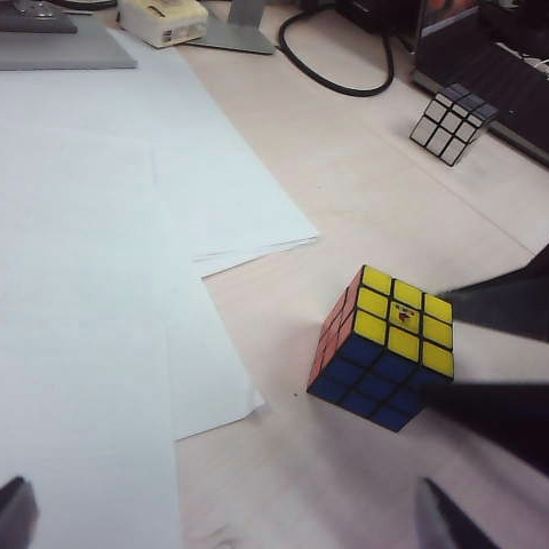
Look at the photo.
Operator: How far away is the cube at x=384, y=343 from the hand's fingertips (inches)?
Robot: 6.6 inches.
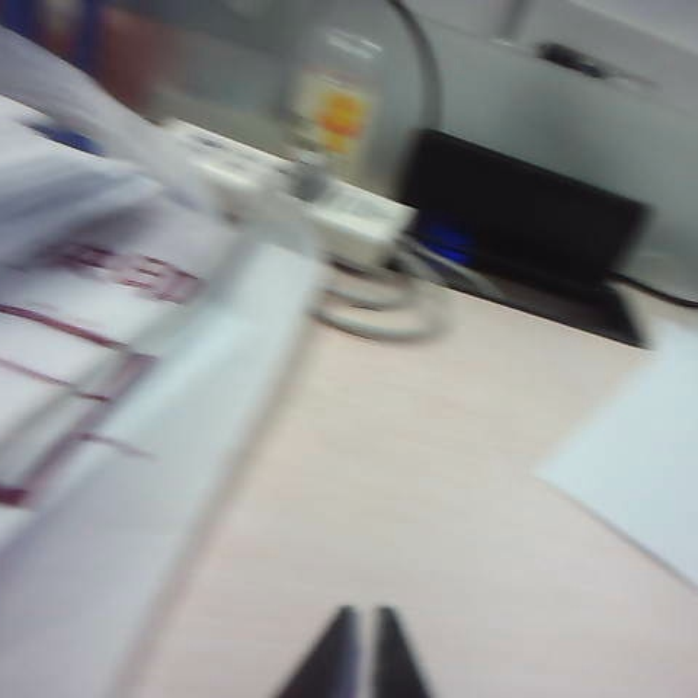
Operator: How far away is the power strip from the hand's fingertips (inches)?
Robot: 15.7 inches.
